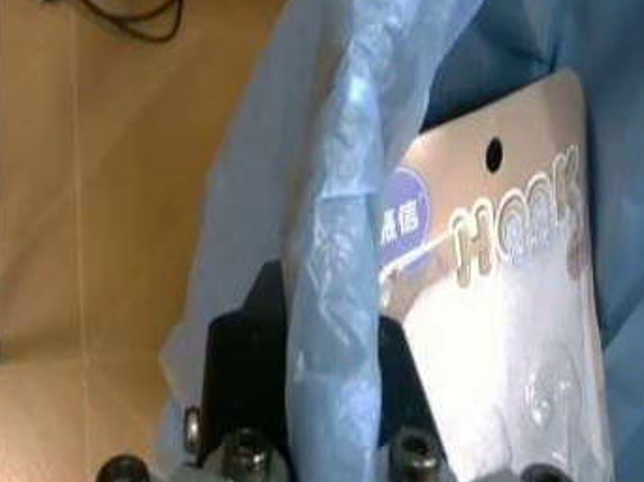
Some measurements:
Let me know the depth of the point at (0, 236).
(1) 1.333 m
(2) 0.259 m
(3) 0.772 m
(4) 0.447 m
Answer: 3
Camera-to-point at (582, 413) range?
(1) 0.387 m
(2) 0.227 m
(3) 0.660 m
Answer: 2
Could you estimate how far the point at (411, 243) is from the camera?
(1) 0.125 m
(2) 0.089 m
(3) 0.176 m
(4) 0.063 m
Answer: 3
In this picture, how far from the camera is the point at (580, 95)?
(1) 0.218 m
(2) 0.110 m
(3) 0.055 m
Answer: 1
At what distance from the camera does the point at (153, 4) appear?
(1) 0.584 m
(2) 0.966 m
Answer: 2
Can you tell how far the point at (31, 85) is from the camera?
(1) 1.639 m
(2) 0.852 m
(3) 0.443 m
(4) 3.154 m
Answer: 2
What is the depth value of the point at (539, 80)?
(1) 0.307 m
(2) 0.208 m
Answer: 2
